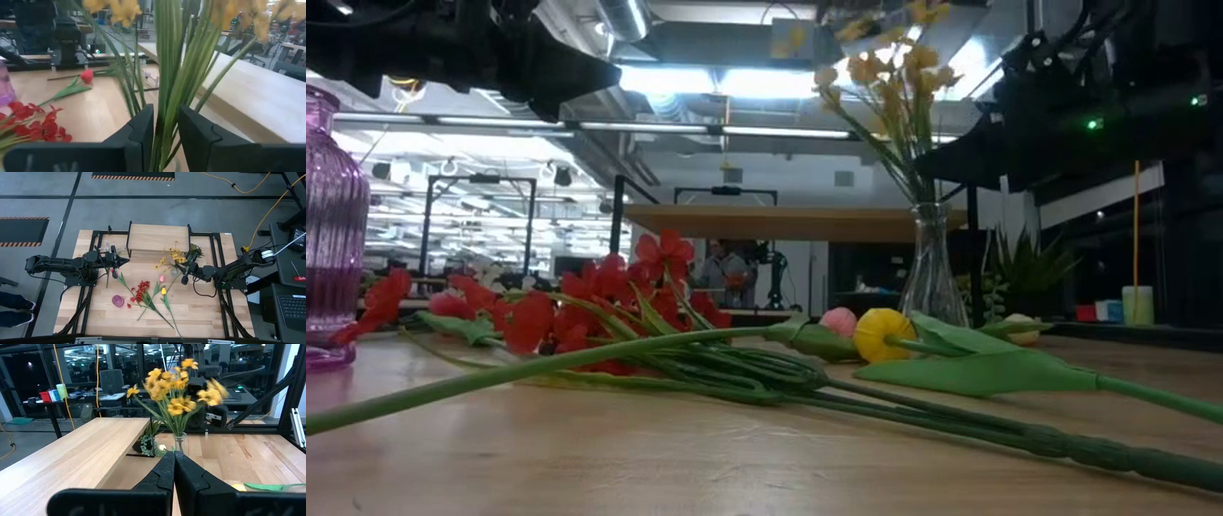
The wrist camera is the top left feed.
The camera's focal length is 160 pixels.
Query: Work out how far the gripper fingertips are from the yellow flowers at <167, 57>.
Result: roughly 1.5 in
